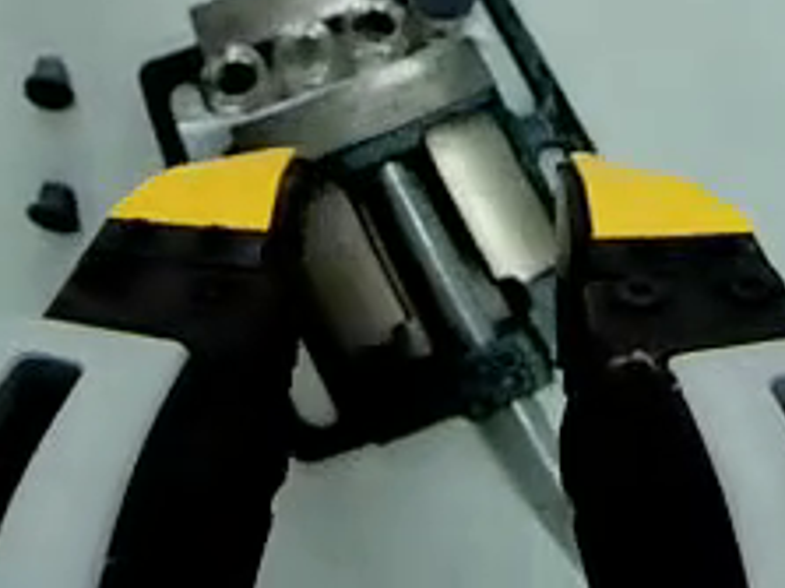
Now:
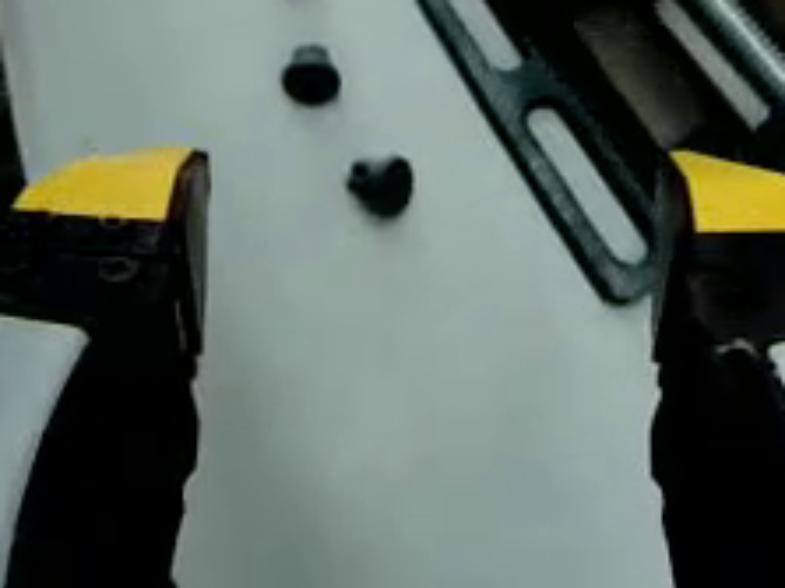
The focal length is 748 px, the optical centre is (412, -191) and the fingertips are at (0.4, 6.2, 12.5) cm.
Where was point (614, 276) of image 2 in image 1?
[314, 439]
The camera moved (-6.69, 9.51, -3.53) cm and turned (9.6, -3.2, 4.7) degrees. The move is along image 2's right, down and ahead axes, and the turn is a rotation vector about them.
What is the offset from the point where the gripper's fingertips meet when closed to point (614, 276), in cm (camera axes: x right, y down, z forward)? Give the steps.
In image 1: (314, 439)
Lens distortion: too large to triangulate
Depth by eye ≈ 17.1 cm
Right of the camera ≈ 5.5 cm
Down from the camera ≈ 12.8 cm
Offset = (right, down, depth) - fingertips = (5.5, 12.8, 17.1) - (0.4, 6.2, 12.5) = (5.1, 6.6, 4.6) cm
If I closed now, would that point be between the fingertips? no
